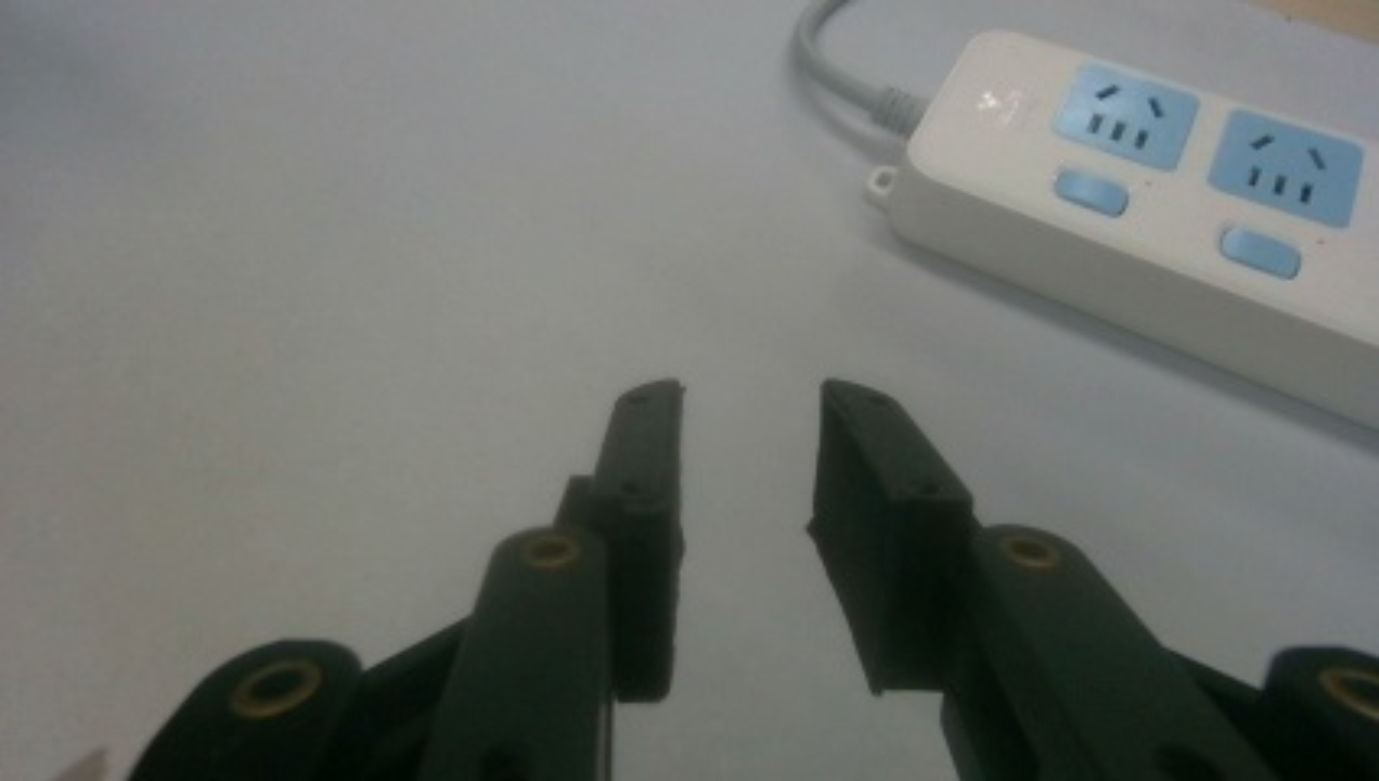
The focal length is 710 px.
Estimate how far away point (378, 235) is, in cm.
22.6
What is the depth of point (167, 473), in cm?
18.9
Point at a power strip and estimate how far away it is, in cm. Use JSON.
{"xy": [1162, 203], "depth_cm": 18.5}
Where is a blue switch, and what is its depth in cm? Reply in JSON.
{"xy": [1270, 255], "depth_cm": 17.6}
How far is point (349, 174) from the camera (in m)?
0.238
